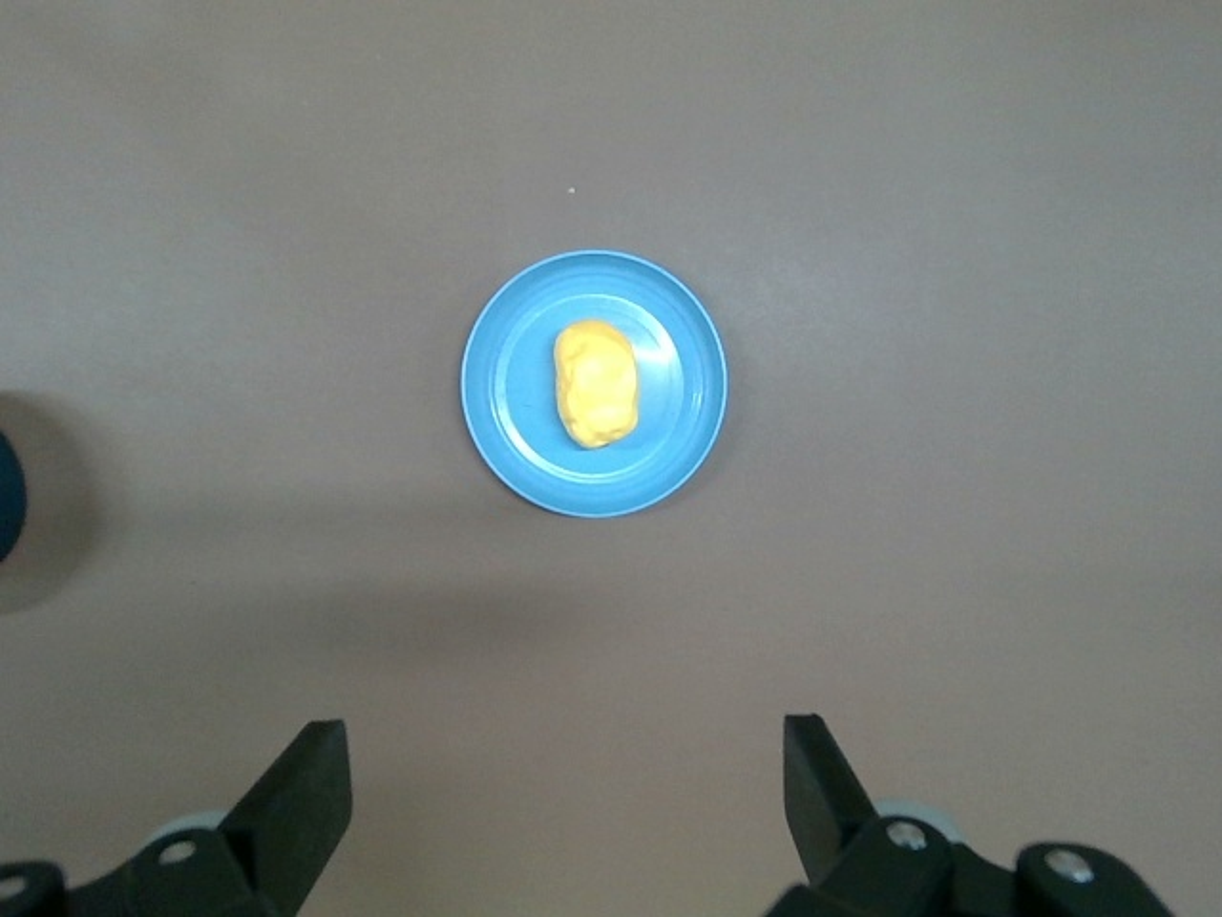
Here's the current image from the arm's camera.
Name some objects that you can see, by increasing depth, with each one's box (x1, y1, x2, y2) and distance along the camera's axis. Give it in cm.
yellow potato: [554, 319, 638, 449]; 52.2 cm
dark blue round object: [0, 434, 27, 560]; 55.6 cm
blue plate: [462, 250, 727, 518]; 56.1 cm

